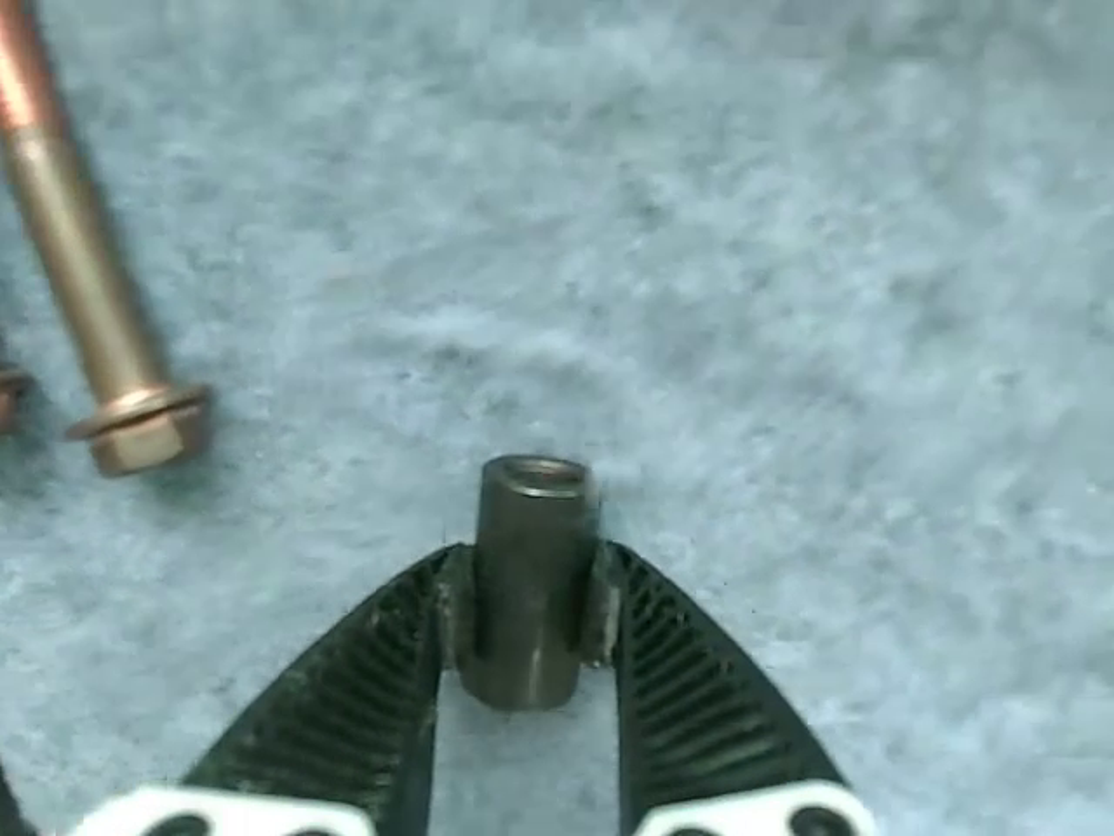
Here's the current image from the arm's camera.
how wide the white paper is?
I can't tell, because I don't see any white paper.
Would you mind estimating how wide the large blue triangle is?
I'd need a view that shows the large blue triangle, and this one doesn't.
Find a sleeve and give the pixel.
(535, 525)
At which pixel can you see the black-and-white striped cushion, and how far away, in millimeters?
I can't answer that: there isn't a black-and-white striped cushion in the photo.
